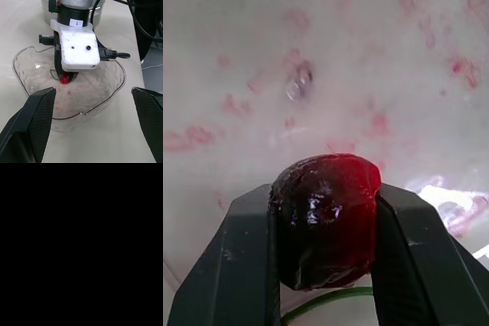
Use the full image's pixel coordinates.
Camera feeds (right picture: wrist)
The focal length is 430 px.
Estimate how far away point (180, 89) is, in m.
0.100
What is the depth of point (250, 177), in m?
0.107
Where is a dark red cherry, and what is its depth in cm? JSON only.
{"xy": [324, 219], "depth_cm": 8.1}
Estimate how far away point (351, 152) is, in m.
0.109
